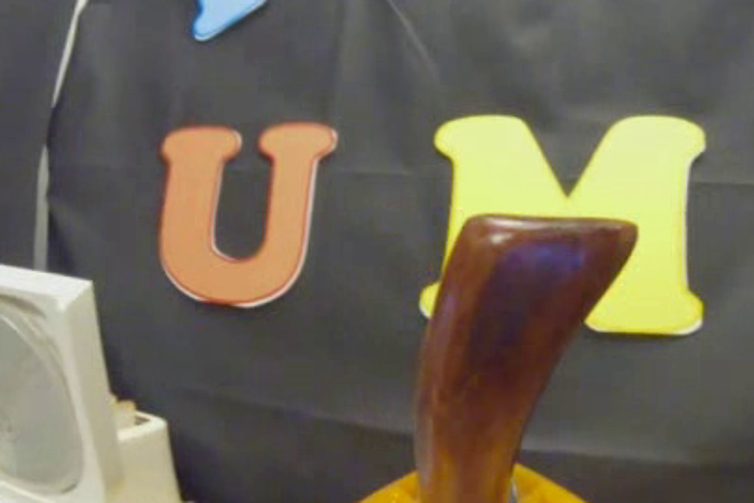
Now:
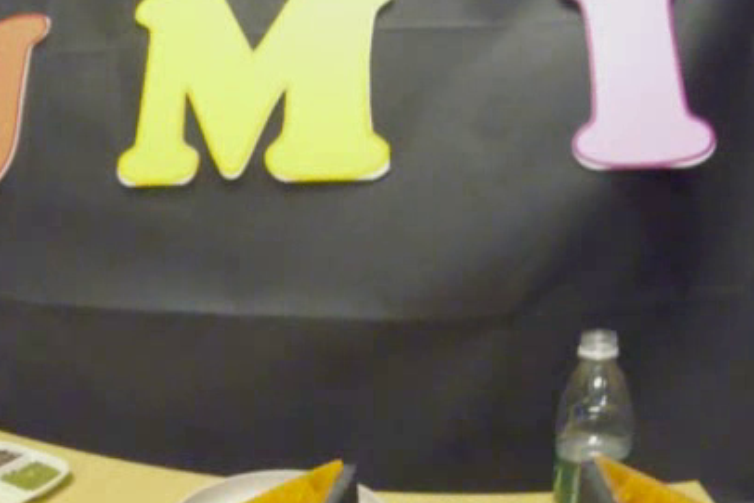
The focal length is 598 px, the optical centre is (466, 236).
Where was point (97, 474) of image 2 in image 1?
out of view
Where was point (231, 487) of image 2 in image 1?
out of view
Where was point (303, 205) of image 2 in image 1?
[612, 352]
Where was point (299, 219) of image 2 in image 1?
[608, 365]
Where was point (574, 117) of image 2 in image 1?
out of view
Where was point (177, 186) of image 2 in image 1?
hidden
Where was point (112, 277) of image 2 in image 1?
[407, 403]
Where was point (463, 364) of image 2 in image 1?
out of view
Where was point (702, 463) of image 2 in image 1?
out of view
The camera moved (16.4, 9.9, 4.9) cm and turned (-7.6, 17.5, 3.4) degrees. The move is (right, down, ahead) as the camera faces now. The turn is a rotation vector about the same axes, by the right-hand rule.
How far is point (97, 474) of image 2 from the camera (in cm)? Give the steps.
Match in image 1: out of view, so can't triangulate
Depth by eye ≈ 52.1 cm
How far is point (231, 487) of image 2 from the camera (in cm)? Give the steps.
Match in image 1: out of view, so can't triangulate
Depth by eye ≈ 51.1 cm
